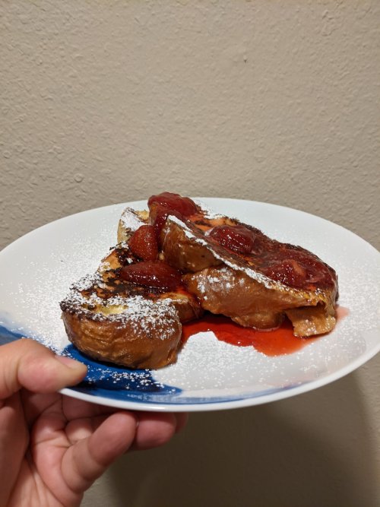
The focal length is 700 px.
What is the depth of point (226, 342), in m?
0.391
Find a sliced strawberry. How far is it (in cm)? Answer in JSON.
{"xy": [144, 243], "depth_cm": 43.4}
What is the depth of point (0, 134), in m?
0.499
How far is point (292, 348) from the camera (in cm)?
38.4
